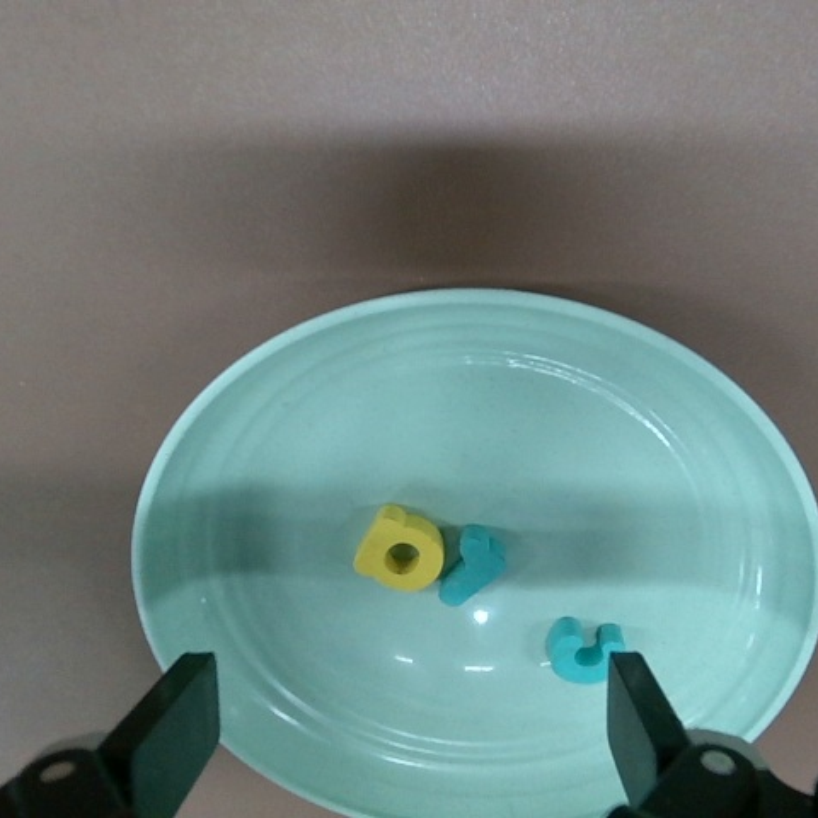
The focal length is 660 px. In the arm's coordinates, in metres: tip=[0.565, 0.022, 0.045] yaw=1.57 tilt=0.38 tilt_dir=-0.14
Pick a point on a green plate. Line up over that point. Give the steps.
Green plate: at (646, 501)
Going straight down, the gripper lands at: (430, 555)
Error right in the image ≈ 0.065 m
Error up in the image ≈ 0.017 m
Image right, in the arm's axes = (cos(yaw), sin(yaw)) = (cos(1.57), sin(1.57)) = (0.001, 1.000)
Image up, in the arm's axes = (-sin(yaw), cos(yaw)) = (-1.000, 0.001)
Move = error right * image right + error up * image up = 0.065 * (0.001, 1.000) + 0.017 * (-1.000, 0.001) = (-0.017, 0.065) m
New position = tip + move = (0.565, 0.022) + (-0.017, 0.065) = (0.548, 0.087) m
Length of the move = sqrt((-0.017)^2 + 0.065^2) = 0.067 m
Lined up before the move (within 0.02 m)? 0.067 >= 0.02, so no
